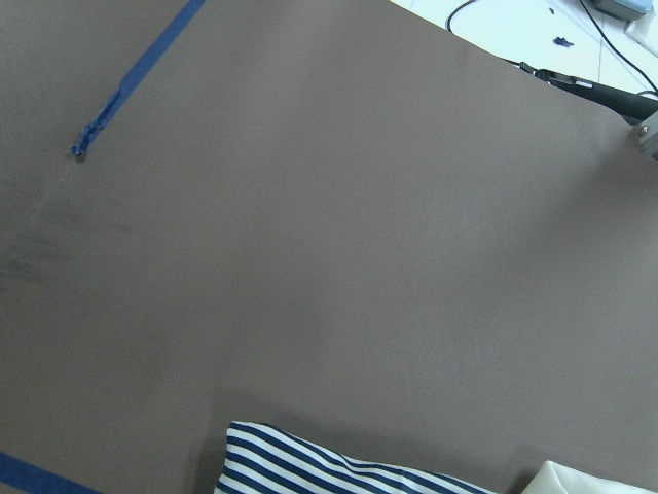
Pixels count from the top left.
[request] How long would a straight line from point (340, 277) to point (636, 432) be, in cm?
[reply] 20.5 cm
[request] What's the range from the camera to point (150, 283), in cm?
[reply] 24.9 cm
[request] What is the distance between the camera and point (80, 75), in cm?
[reply] 29.0 cm
[request] How far is point (636, 432) from where the picture was taken, in cm?
[reply] 29.1 cm
[request] Order point (171, 380) and point (175, 43) by distance to the camera: which is closest?
[reply] point (171, 380)
[request] Range to point (277, 23), in cm?
[reply] 35.4 cm
